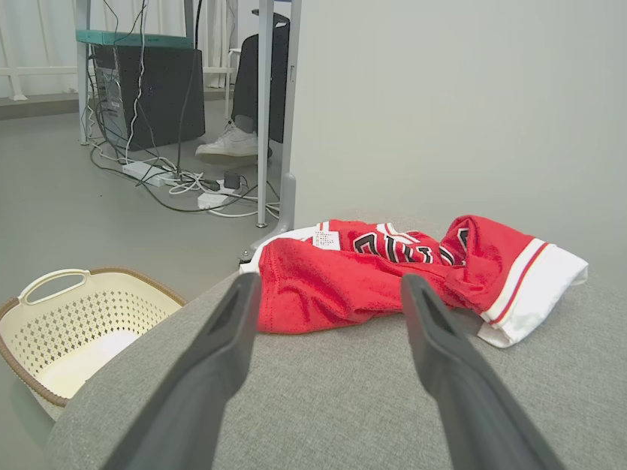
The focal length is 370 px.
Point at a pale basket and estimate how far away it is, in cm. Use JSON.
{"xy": [61, 332], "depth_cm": 65.7}
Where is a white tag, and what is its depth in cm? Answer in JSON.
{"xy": [324, 237], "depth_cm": 36.5}
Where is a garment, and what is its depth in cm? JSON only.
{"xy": [501, 275], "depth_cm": 29.3}
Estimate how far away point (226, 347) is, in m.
0.079
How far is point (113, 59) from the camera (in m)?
1.592
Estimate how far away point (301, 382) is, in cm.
25.6
